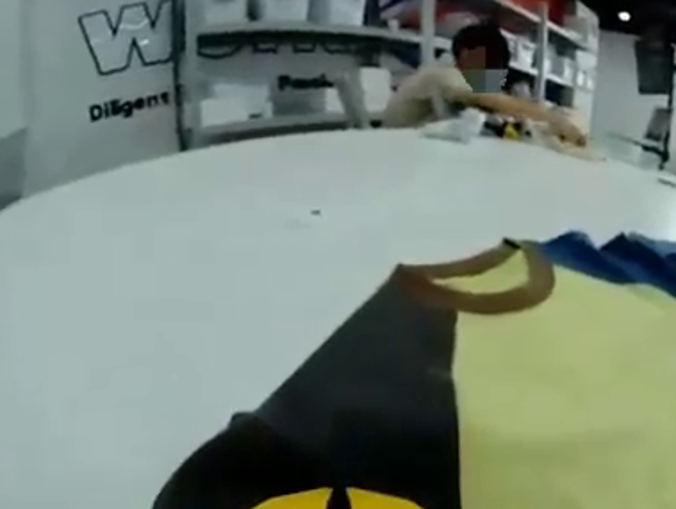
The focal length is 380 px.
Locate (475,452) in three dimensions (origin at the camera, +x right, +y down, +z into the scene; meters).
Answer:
(0.052, 0.072, 0.120)

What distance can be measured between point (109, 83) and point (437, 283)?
247.8cm

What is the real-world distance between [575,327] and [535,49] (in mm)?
3769

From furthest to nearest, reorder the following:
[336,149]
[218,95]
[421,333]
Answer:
[218,95], [336,149], [421,333]

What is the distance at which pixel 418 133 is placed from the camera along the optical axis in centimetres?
102.8

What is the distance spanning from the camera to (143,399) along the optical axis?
0.155 m

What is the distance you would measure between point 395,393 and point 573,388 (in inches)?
3.51

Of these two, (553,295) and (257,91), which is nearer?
(553,295)

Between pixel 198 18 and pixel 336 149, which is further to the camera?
pixel 198 18

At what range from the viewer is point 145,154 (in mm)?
2169

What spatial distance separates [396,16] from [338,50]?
0.599m

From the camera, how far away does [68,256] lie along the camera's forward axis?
31.6 cm

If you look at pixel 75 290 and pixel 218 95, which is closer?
pixel 75 290

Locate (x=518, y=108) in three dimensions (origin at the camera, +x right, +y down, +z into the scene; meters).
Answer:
(0.604, -0.524, 1.131)

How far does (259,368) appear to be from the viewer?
0.579 ft

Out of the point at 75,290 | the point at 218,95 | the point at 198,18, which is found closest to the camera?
the point at 75,290

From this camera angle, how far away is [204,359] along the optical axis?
182mm

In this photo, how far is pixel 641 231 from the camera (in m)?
0.398

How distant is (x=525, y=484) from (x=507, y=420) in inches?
1.24

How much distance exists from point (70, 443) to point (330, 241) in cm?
24.0

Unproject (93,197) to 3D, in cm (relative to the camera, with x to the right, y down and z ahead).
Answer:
(-39.7, -11.0, 52.7)

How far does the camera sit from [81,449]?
12.4 cm

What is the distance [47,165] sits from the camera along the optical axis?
180.4cm
